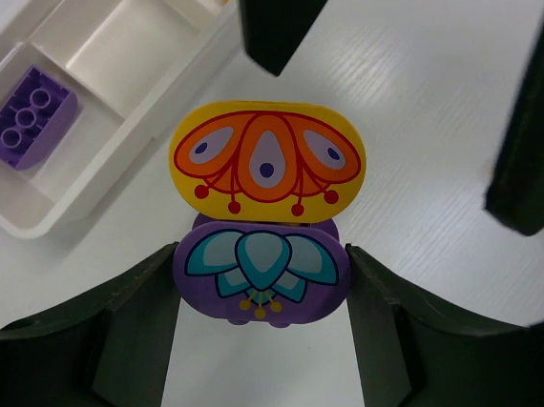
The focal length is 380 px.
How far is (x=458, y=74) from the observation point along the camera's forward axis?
0.290 m

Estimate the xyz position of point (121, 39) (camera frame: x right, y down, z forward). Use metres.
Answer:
(-0.109, -0.120, 0.274)

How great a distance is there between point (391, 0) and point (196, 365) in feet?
1.033

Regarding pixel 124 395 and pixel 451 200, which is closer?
pixel 124 395

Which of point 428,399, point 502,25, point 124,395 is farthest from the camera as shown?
point 502,25

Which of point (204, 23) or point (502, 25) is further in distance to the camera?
point (502, 25)

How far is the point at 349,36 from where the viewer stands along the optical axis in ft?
0.941

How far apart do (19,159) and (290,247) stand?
0.700 ft

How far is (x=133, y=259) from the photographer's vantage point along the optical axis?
0.891 ft

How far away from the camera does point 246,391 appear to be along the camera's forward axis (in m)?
0.272

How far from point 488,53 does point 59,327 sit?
13.28 inches

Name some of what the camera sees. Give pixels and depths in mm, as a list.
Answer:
- yellow-orange lego (267,160): 119 mm
- purple brick (27,130): 252 mm
- purple lego (261,276): 130 mm

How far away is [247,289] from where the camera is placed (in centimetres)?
13.1

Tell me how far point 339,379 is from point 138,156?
0.222 m

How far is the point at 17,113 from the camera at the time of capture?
246 mm

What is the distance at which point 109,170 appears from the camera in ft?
0.770

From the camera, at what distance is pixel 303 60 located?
0.933 ft

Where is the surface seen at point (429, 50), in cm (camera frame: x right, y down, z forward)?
(12.4, -12.0, 28.9)
